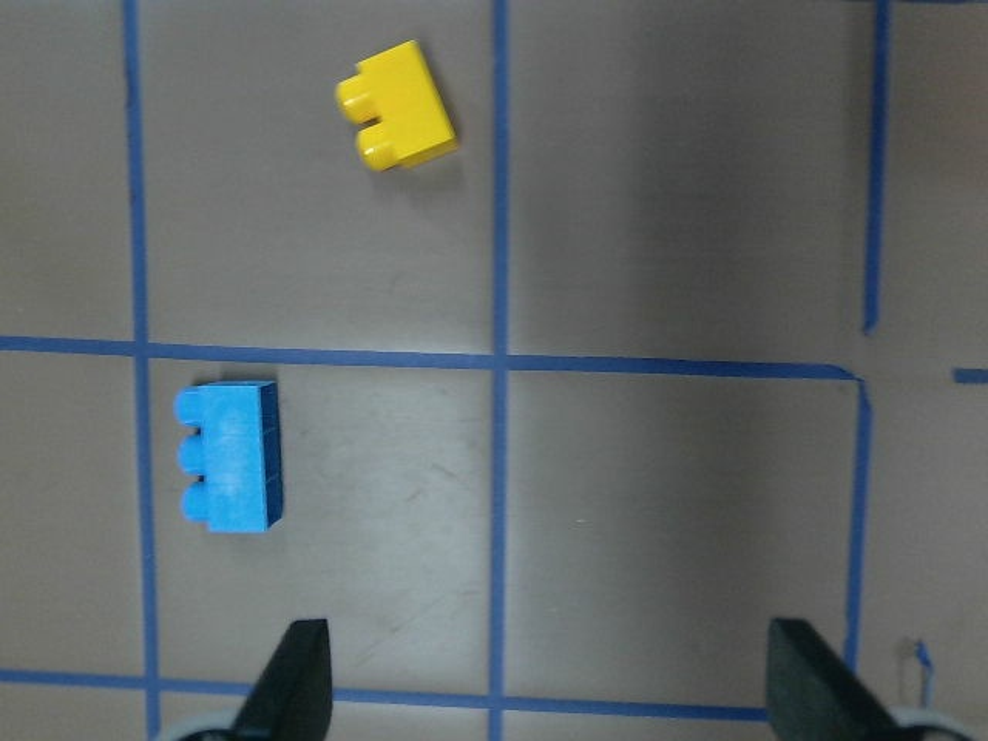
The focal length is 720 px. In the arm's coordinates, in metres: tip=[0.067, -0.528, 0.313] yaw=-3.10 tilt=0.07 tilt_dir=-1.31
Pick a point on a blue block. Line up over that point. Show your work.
Blue block: at (235, 451)
Spot straight below the gripper: (527, 436)
Offset right in the image ≈ -0.185 m
Offset up in the image ≈ -0.003 m
Image right, in the arm's axes = (cos(yaw), sin(yaw)) = (cos(-3.10), sin(-3.10)) = (-0.999, -0.042)
Image up, in the arm's axes = (-sin(yaw), cos(yaw)) = (0.042, -0.999)
Move = offset right · image right + offset up · image up = -0.185 · (-0.999, -0.042) + (-0.003) · (0.042, -0.999) = (0.185, 0.011) m
Target = tip + move = (0.067, -0.528) + (0.185, 0.011) = (0.252, -0.517) m
Distance to move = √(0.185² + 0.011²) = 0.185 m
Lined up before the move (within 0.02 m)? 0.185 ≥ 0.02, so no
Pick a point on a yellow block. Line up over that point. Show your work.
Yellow block: at (392, 91)
Spot straight below the gripper: (527, 436)
Offset right in the image ≈ -0.079 m
Offset up in the image ≈ 0.213 m
Image right, in the arm's axes = (cos(yaw), sin(yaw)) = (cos(-3.10), sin(-3.10)) = (-0.999, -0.042)
Image up, in the arm's axes = (-sin(yaw), cos(yaw)) = (0.042, -0.999)
Move = offset right · image right + offset up · image up = -0.079 · (-0.999, -0.042) + 0.213 · (0.042, -0.999) = (0.088, -0.209) m
Target = tip + move = (0.067, -0.528) + (0.088, -0.209) = (0.155, -0.737) m
Distance to move = √(0.088² + (-0.209)²) = 0.227 m
Lined up before the move (within 0.02 m)? 0.227 ≥ 0.02, so no
